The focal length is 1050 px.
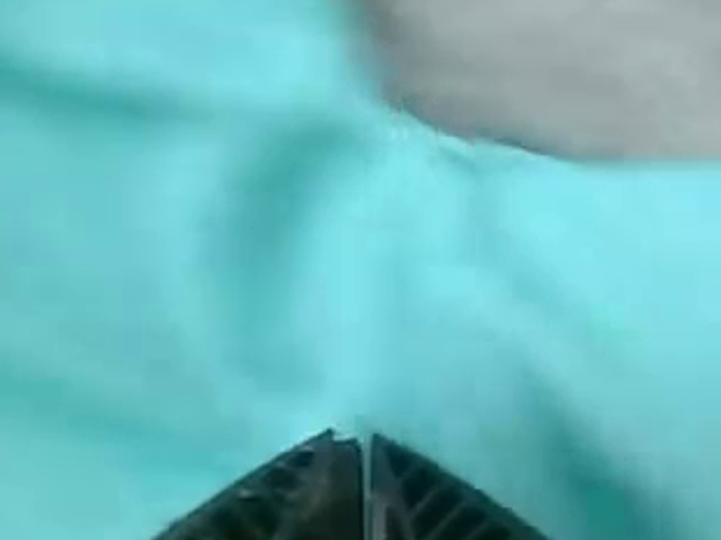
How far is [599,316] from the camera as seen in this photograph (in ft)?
0.401

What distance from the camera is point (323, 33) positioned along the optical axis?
0.115 metres

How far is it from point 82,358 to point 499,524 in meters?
0.054

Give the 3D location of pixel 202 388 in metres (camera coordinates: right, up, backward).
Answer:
(-0.019, -0.015, -0.130)

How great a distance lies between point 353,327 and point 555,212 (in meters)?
0.028

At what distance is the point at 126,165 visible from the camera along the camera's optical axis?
0.121m

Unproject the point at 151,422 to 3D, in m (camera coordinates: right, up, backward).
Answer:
(-0.026, -0.019, -0.132)

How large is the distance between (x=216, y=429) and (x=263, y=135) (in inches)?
1.48

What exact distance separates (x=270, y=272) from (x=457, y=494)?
0.034 m

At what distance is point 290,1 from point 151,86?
18 mm

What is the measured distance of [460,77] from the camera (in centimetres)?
11.4

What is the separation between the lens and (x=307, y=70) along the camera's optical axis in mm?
116

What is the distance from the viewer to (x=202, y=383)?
129mm

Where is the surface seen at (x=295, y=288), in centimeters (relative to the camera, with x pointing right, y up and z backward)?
(-0.8, -0.2, -12.5)

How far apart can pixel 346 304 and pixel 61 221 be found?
1.34 inches

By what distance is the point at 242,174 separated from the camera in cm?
12.1

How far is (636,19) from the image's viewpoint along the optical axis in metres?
0.111

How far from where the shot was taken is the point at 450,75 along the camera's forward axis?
11.5 cm
